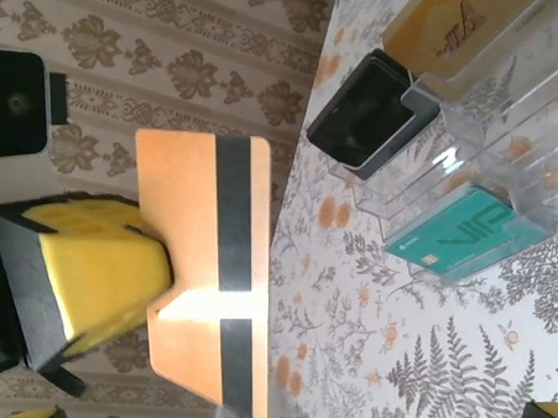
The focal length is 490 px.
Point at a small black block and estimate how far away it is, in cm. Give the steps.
Location: (369, 115)
Endpoints: (340, 88), (401, 149)
Size in the image = sqrt((401 - 340)^2 + (149 - 88)^2) = 86 px
Physical size ≈ 5.9 cm
Depth = focal length * physical size / size in the image = 490 * 5.9 / 86 = 33.6 cm
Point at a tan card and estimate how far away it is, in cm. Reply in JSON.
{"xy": [474, 4], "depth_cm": 24.5}
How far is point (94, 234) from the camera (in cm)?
15.5
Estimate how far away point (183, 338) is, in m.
0.156
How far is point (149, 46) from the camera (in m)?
0.653
